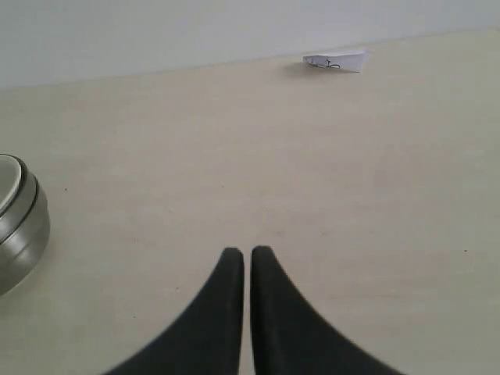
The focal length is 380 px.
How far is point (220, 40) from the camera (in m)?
0.633
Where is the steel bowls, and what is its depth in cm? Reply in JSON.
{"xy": [19, 226], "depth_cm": 31.2}
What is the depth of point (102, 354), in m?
0.278
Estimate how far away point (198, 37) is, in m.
0.630
